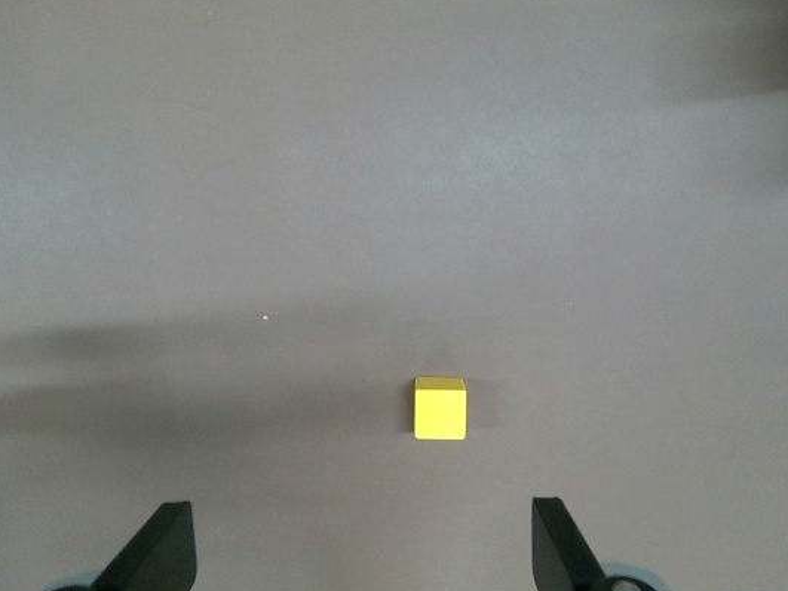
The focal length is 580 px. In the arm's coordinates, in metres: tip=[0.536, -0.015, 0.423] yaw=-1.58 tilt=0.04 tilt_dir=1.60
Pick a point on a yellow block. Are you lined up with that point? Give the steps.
Yellow block: pixel (438, 395)
Where the gripper would land: (402, 309)
Gap right in the image ~ 0.036 m
Gap up in the image ~ -0.078 m
Image right, in the arm's axes = (cos(yaw), sin(yaw)) = (cos(-1.58), sin(-1.58)) = (-0.009, -1.000)
Image up, in the arm's axes = (-sin(yaw), cos(yaw)) = (1.000, -0.009)
Move = gap right * image right + gap up * image up = 0.036 * (-0.009, -1.000) + (-0.078) * (1.000, -0.009) = (-0.078, -0.035) m
Goal = tip + move = (0.536, -0.015) + (-0.078, -0.035) = (0.458, -0.050) m
Distance to move = sqrt((-0.078)**2 + (-0.035)**2) = 0.085 m
Lined up (within 0.02 m)? 0.085 >= 0.02, so no
